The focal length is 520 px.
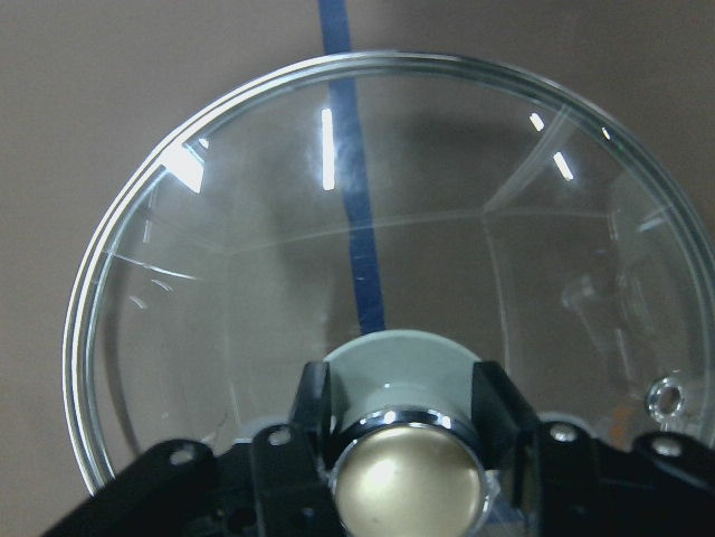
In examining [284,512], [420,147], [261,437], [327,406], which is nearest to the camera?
[284,512]

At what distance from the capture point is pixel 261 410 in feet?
0.689

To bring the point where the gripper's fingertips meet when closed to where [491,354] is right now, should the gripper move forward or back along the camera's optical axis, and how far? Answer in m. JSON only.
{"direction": "forward", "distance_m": 0.044}

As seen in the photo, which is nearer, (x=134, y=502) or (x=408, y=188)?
(x=134, y=502)

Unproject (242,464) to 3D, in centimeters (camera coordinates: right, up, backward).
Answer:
(-2.5, -3.9, -10.3)

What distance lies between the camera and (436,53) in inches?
7.29

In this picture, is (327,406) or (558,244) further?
(558,244)

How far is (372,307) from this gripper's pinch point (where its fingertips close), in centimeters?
4.9

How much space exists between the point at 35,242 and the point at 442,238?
157 millimetres

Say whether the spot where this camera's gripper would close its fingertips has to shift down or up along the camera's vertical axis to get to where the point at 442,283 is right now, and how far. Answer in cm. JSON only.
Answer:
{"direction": "up", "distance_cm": 3.2}

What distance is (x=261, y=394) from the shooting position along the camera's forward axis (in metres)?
0.209

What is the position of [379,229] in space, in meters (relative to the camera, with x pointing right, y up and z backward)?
(0.005, 0.014, -0.197)

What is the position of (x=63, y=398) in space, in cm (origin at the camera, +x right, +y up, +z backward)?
(-12.3, -5.4, -21.1)

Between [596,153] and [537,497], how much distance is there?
0.469ft

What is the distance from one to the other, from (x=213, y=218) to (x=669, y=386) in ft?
0.616

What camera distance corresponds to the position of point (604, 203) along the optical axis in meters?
0.193

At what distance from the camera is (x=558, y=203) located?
193 mm

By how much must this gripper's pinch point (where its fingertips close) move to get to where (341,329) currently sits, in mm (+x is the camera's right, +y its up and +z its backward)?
(-21, 14, -44)

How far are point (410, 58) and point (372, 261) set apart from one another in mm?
74

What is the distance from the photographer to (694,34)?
182 mm

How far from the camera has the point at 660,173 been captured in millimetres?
188

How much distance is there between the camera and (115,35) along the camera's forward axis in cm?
18.8

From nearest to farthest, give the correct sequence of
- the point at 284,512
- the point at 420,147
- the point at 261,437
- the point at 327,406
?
the point at 284,512
the point at 261,437
the point at 327,406
the point at 420,147

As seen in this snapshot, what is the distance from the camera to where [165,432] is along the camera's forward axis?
0.213m

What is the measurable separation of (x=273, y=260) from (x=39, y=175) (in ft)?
0.308

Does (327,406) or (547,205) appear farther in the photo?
(547,205)

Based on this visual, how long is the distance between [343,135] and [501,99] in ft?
0.191
